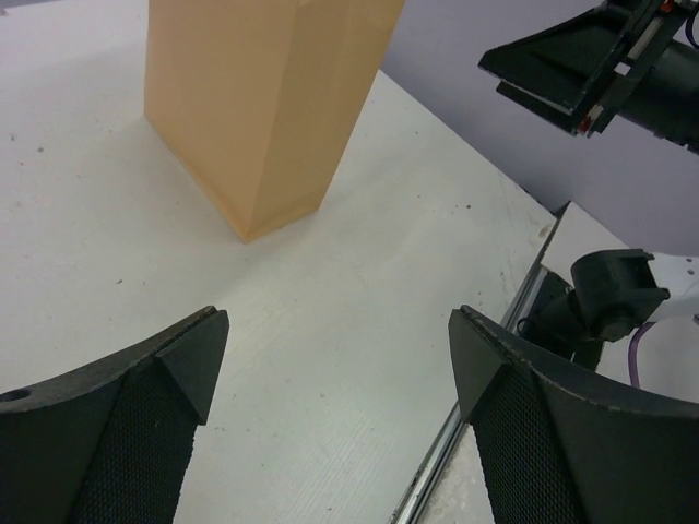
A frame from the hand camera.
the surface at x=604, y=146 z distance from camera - 677 millimeters
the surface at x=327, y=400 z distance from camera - 405 millimeters
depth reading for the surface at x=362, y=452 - 392 millimeters
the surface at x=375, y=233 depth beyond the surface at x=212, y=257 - 106 millimeters
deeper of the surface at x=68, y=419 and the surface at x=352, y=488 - The surface at x=352, y=488
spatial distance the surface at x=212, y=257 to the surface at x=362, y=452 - 242 millimeters
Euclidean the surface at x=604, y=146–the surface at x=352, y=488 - 636 millimeters
